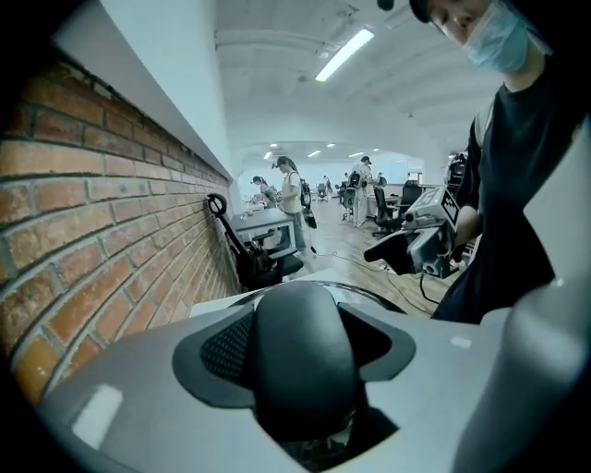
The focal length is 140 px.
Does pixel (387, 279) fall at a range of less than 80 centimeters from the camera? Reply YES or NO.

NO

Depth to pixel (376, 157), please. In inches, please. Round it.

162 inches

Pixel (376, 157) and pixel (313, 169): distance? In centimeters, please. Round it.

230 centimeters

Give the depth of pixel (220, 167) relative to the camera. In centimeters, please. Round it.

124 centimeters

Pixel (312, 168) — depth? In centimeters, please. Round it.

462 centimeters

